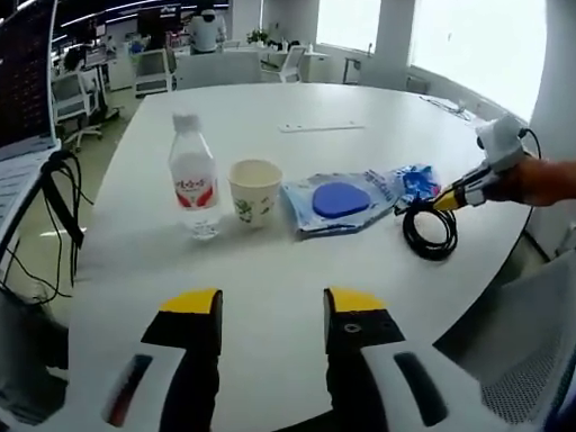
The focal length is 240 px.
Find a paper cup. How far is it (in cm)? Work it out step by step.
Position in the image: (255, 178)
Edges: (244, 222), (259, 160)
Size in pixels = √((259 - 244)² + (222 - 160)²) = 64 px
Actual size ≈ 8.8 cm
Distance from the camera = focal length × actual size / size in pixels = 240 × 8.8 / 64 = 33.0 cm
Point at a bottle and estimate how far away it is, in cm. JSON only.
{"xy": [192, 165], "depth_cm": 24.5}
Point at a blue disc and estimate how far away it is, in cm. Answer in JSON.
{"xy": [338, 199], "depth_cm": 38.4}
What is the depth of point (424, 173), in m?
0.448
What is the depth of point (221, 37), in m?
2.422
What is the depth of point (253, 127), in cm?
63.6
